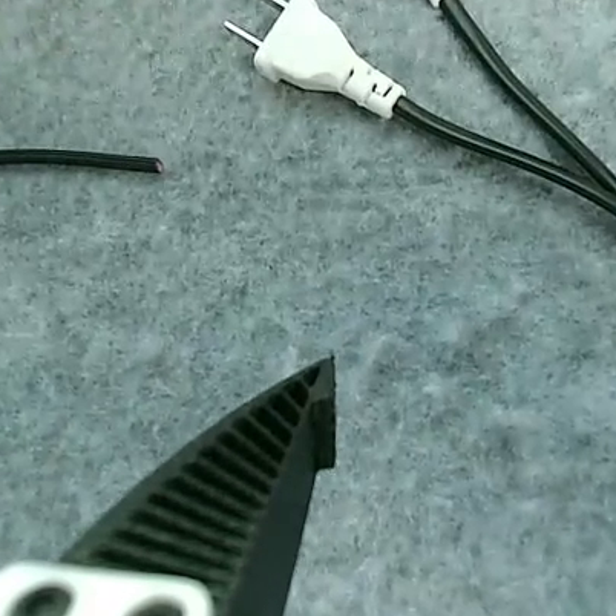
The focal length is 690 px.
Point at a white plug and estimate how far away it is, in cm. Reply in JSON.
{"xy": [307, 52], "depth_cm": 18.0}
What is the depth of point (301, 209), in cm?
18.5
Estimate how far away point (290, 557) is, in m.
0.105
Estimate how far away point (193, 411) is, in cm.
18.0
